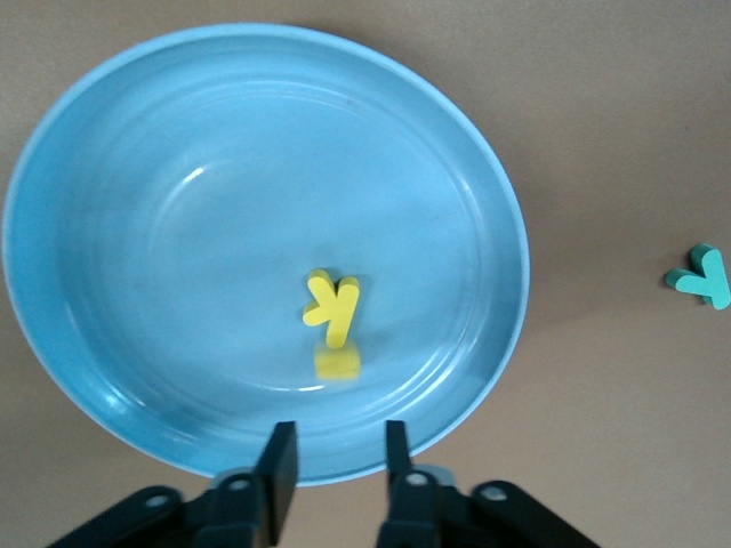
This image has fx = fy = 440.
Gripper needs to face the blue plate at column 173, row 228. What's the shift across and up/down in mm? Roughly is fine.
For the TCP to aim directly at the blue plate at column 173, row 228, the required in-plane correction is 67 mm to the left and 81 mm up.

Tell me the distance from the viewpoint to the blue plate at column 173, row 228. Use mm. Roughly is fine.
The estimated depth of the blue plate at column 173, row 228 from the camera is 174 mm.

